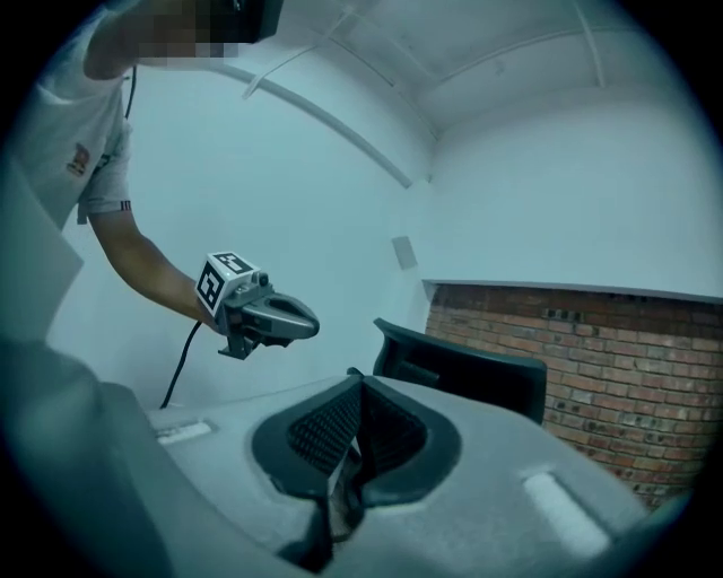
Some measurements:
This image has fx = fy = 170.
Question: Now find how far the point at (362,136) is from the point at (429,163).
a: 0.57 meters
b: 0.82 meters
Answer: b: 0.82 meters

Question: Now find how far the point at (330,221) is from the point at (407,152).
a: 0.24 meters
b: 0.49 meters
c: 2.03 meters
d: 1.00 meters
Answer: d: 1.00 meters

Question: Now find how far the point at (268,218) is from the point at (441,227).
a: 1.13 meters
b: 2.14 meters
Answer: a: 1.13 meters

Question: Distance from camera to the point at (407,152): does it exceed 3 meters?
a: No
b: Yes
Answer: a: No

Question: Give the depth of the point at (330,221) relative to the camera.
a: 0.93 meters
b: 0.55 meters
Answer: a: 0.93 meters

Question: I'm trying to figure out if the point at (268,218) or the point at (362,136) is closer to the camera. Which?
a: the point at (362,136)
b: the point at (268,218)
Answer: b: the point at (268,218)

